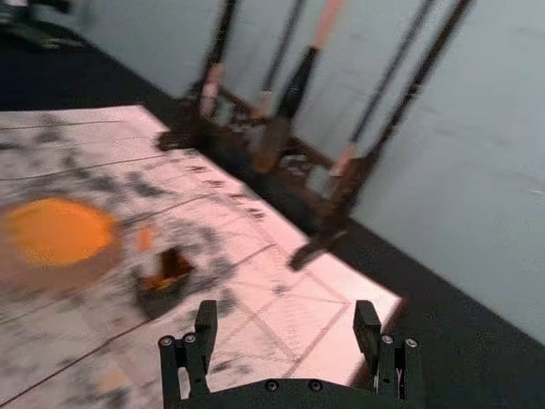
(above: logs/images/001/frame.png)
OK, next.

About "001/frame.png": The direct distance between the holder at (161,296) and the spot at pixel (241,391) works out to 15.5 cm.
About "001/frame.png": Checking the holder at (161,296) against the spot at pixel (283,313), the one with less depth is the holder at (161,296).
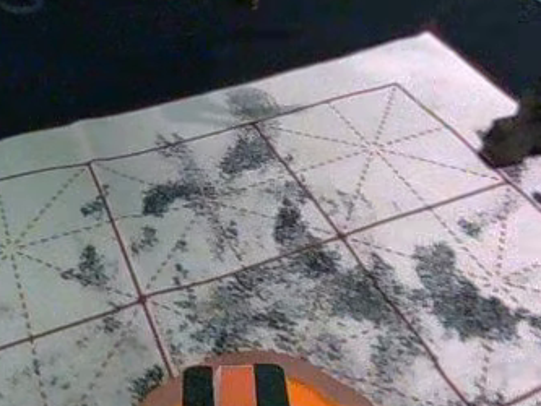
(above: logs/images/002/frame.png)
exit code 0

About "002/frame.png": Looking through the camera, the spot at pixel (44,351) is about 25.7 cm away.
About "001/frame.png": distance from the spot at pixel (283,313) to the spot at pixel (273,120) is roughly 19.5 cm
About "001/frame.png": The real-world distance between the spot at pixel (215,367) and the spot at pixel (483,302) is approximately 36.7 cm.
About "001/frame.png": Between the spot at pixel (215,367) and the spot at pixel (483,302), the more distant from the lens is the spot at pixel (483,302).
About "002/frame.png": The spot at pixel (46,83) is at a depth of 39.4 cm.
